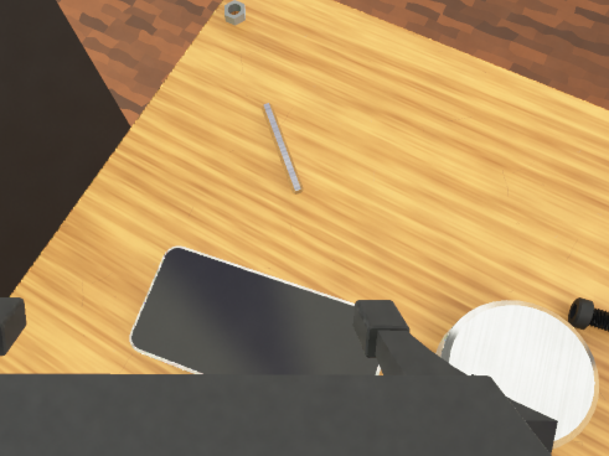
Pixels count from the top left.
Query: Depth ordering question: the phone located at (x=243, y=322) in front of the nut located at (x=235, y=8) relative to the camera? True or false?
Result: True.
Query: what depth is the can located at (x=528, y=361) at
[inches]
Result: Its depth is about 14.1 in.
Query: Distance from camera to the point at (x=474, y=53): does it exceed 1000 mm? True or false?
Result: True.
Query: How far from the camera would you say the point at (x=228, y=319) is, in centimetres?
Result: I'd say 39.6 cm.
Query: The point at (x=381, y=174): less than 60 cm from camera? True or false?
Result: True.
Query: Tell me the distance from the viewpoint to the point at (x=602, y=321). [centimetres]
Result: Around 38.6 cm.
